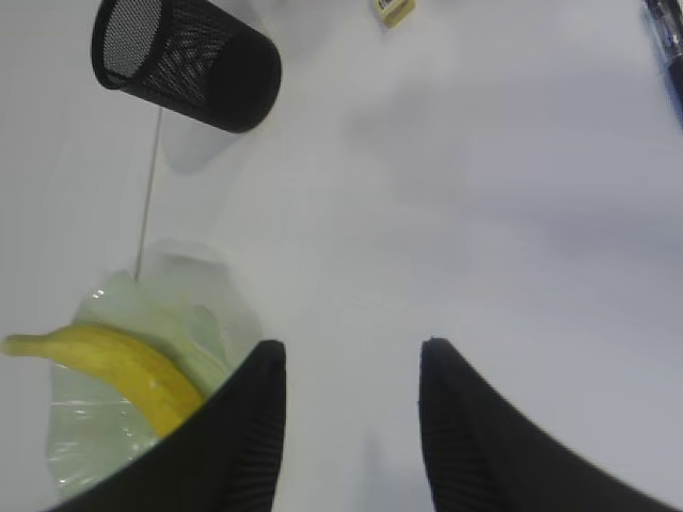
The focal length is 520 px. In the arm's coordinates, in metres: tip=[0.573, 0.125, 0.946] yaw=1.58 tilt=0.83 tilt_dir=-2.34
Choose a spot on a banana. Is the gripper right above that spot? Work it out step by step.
Banana: at (108, 368)
Going straight down, the gripper lands at: (568, 355)
Offset right in the image ≈ -0.323 m
Offset up in the image ≈ -0.019 m
Image right, in the arm's axes = (cos(yaw), sin(yaw)) = (cos(1.58), sin(1.58)) = (-0.009, 1.000)
Image up, in the arm's axes = (-sin(yaw), cos(yaw)) = (-1.000, -0.009)
Move = offset right × image right + offset up × image up = -0.323 × (-0.009, 1.000) + (-0.019) × (-1.000, -0.009) = (0.022, -0.323) m
Target = tip + move = (0.573, 0.125) + (0.022, -0.323) = (0.595, -0.198) m
Length of the move = √(0.022² + (-0.323)²) = 0.324 m
Lined up (within 0.02 m)? 0.324 ≥ 0.02, so no
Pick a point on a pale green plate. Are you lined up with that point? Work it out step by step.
Pale green plate: at (203, 310)
Going straight down, the gripper lands at: (568, 355)
Offset right in the image ≈ -0.270 m
Offset up in the image ≈ 0.025 m
Image right, in the arm's axes = (cos(yaw), sin(yaw)) = (cos(1.58), sin(1.58)) = (-0.009, 1.000)
Image up, in the arm's axes = (-sin(yaw), cos(yaw)) = (-1.000, -0.009)
Move = offset right × image right + offset up × image up = -0.270 × (-0.009, 1.000) + 0.025 × (-1.000, -0.009) = (-0.023, -0.270) m
Target = tip + move = (0.573, 0.125) + (-0.023, -0.270) = (0.550, -0.145) m
Length of the move = √((-0.023)² + (-0.270)²) = 0.271 m
Lined up (within 0.02 m)? 0.271 ≥ 0.02, so no
